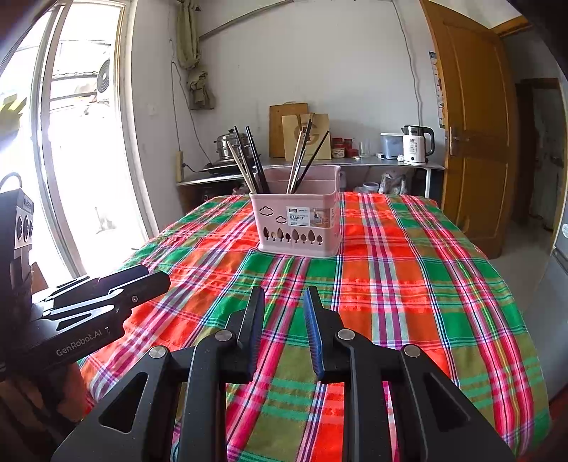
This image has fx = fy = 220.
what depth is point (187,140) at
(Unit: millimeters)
Approx. 1514 millimeters.
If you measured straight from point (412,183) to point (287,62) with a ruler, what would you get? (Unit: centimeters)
Approx. 136.7 centimeters.
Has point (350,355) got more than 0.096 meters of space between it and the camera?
No.
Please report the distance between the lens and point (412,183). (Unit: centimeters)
Approx. 141.7 centimeters.
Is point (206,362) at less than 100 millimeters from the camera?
Yes.
